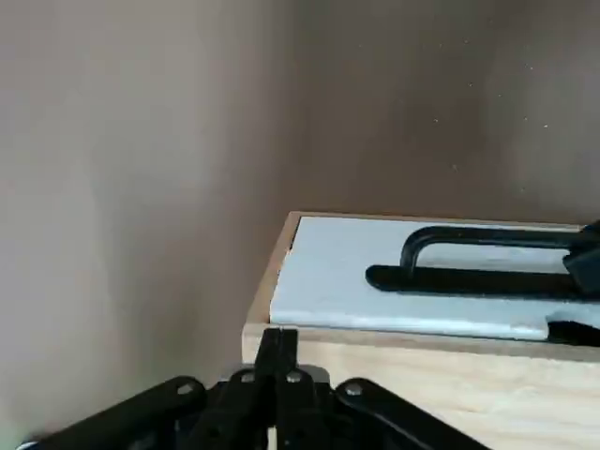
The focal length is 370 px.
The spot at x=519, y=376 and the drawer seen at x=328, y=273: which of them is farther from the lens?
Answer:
The drawer seen at x=328, y=273, it's more distant.
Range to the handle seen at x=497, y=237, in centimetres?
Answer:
That's 16.9 centimetres.
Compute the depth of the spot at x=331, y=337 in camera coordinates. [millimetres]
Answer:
Roughly 184 millimetres.
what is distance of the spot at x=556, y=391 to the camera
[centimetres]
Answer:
17.8 centimetres, roughly.
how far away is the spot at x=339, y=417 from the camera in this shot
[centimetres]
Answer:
It's roughly 10.0 centimetres from the lens.
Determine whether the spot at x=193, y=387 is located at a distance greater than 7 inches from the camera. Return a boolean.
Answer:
false
